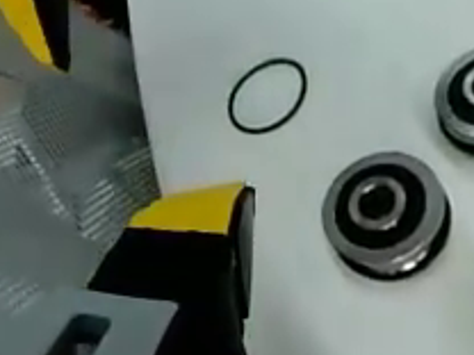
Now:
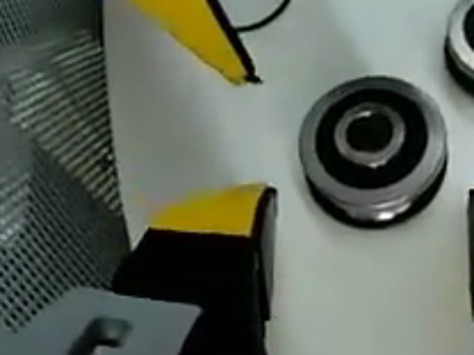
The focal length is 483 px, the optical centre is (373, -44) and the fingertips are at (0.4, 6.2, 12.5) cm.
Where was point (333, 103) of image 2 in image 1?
[345, 181]
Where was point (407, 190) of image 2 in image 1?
[417, 243]
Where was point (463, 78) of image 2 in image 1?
[455, 140]
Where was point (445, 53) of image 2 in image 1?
[437, 121]
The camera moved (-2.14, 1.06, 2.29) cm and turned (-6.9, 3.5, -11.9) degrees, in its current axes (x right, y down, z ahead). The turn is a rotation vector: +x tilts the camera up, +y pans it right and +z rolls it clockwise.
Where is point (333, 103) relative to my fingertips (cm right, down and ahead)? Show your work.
Same point in image 1: (345, 181)
Lens distortion: too large to triangulate
Depth ≈ 13.5 cm
Right of the camera ≈ -1.2 cm
Down from the camera ≈ 4.3 cm
Offset = (right, down, depth) - fingertips = (-1.2, 4.3, 13.5) - (0.4, 6.2, 12.5) = (-1.6, -1.9, 1.0) cm
Is that point where the fingertips would close? no
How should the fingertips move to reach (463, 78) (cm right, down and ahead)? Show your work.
Same point in image 1: (455, 140)
Lens distortion: large, but it mostly cancels out here
Corrected for the turn = (455, 140) rotated by (6.9, -3.5, 11.9) degrees = (391, 85)
Parallax in x = 391 - 463 = -72 px
Pixels from centre = 391 - 373 = 18 px
Depth = (focal length × move right - pixels from centre × move ahead) / parallax = (483 × (-2.14) - 18 × 2.29) / (-72) = (-1033.62 - 41.22) / (-72) = -1074.84 / (-72) = 14.9 cm
Right of the camera ≈ 2.9 cm
Down from the camera ≈ 3.9 cm
Offset = (right, down, depth) - fingertips = (2.9, 3.9, 14.9) - (0.4, 6.2, 12.5) = (2.5, -2.3, 2.4) cm
Is that point where the fingertips would close? no
